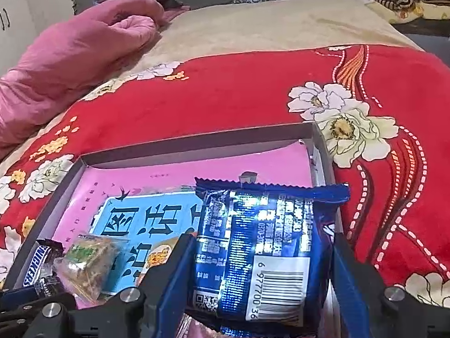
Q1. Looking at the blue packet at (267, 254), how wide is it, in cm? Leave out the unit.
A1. 5.2

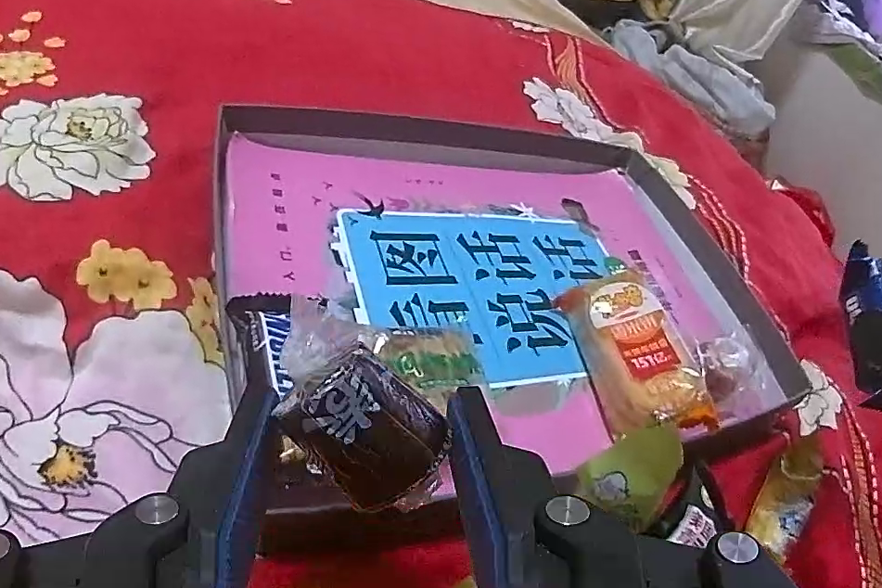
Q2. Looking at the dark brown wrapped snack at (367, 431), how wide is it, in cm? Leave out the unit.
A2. 3.3

